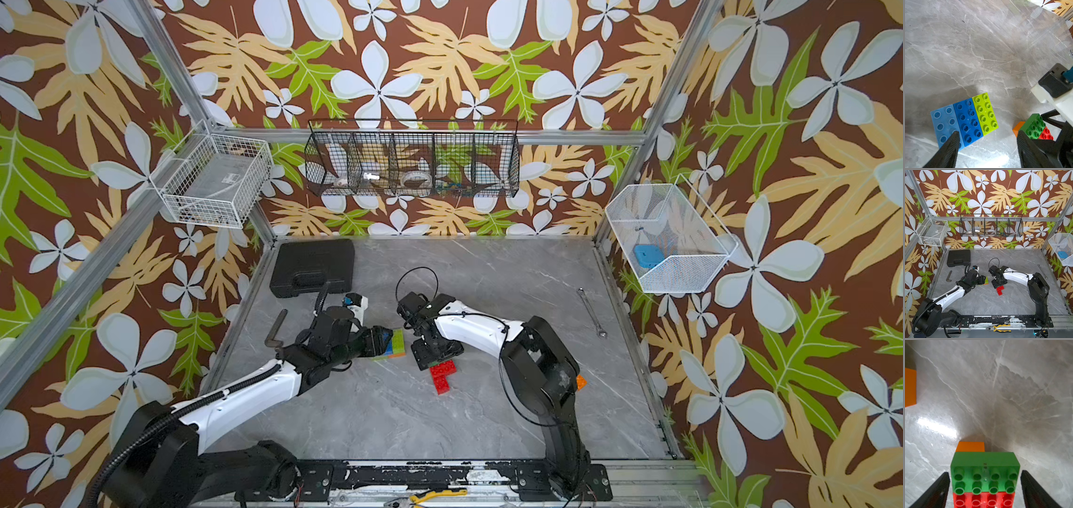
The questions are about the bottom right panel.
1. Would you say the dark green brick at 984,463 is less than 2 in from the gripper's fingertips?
yes
